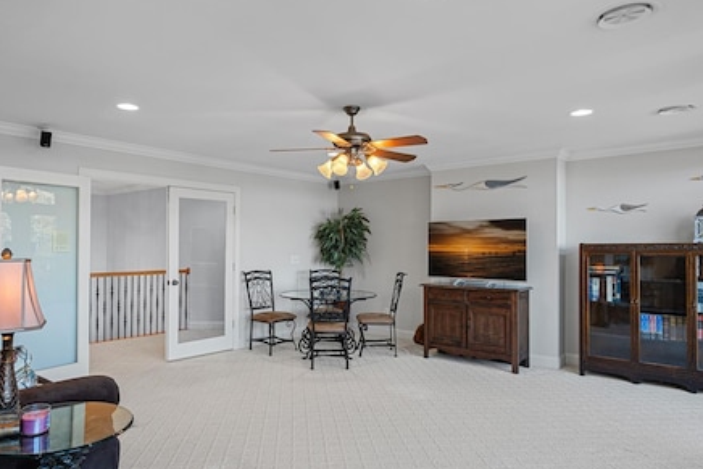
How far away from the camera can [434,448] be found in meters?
3.35

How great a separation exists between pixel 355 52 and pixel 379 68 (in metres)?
0.30

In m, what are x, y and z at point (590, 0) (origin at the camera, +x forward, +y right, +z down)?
(2.35, 1.06, -1.04)

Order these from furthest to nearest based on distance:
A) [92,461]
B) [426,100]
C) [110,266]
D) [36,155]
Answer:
[110,266], [36,155], [426,100], [92,461]

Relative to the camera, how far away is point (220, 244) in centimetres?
632

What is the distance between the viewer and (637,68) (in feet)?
10.5

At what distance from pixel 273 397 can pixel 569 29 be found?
355 centimetres

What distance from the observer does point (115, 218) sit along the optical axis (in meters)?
9.51

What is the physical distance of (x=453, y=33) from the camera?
8.70 ft

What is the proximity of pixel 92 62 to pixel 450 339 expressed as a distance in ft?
15.1

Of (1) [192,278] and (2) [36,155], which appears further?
(1) [192,278]

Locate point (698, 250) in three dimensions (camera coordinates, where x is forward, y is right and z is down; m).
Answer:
(4.76, 3.11, 0.15)

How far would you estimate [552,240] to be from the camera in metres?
5.77

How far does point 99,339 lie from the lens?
7.06 m

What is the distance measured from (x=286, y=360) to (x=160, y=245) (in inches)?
159

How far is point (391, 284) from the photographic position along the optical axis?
7.45 m

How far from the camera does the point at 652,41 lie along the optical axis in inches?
110

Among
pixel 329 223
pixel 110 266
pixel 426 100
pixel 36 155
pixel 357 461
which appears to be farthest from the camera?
pixel 110 266

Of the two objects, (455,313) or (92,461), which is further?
(455,313)

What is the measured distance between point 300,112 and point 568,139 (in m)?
2.78

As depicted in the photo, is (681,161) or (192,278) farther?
(192,278)

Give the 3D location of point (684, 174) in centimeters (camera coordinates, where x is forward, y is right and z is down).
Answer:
(524, 328, -59)

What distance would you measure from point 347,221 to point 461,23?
5.05 meters
